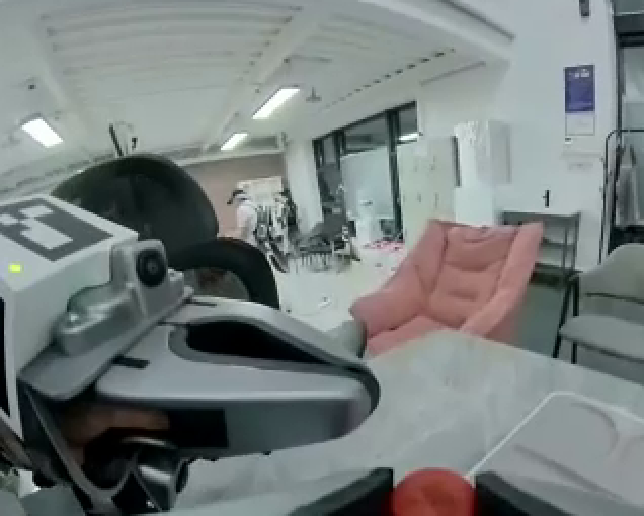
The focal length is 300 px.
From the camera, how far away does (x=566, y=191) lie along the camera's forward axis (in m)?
2.52

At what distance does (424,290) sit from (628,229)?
106.89 inches

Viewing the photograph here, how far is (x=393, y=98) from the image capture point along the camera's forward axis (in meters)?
4.48

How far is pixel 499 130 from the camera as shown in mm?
2937

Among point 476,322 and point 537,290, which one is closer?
point 476,322

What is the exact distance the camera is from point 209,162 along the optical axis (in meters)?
6.55

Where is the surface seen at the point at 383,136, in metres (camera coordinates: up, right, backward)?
(2.105, 0.958, -5.189)

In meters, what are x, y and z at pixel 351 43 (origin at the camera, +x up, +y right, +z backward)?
(2.399, 0.176, -3.248)

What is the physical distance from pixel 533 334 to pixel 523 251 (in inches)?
53.70

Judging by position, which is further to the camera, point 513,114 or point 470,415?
point 513,114

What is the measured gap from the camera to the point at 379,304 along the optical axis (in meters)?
1.36

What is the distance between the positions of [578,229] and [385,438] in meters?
3.30

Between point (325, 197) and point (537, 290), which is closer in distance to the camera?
point (537, 290)

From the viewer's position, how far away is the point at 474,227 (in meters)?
1.45

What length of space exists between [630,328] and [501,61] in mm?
3275

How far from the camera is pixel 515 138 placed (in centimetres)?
293.2

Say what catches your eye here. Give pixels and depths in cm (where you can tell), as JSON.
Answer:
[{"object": "pink armchair", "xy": [452, 276], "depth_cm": 143.2}, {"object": "box", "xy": [566, 413]}]

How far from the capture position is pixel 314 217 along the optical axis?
654.4 centimetres
